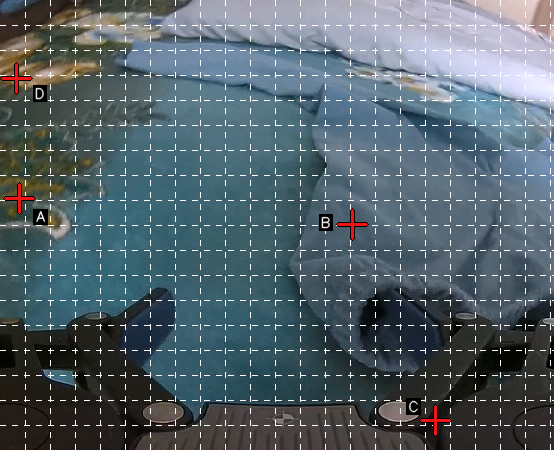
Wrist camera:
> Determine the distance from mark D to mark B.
43.6 cm
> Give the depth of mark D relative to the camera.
39.1 cm
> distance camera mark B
24.9 cm
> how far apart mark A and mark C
27.3 cm
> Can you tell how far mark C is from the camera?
6.3 cm
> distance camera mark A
23.3 cm
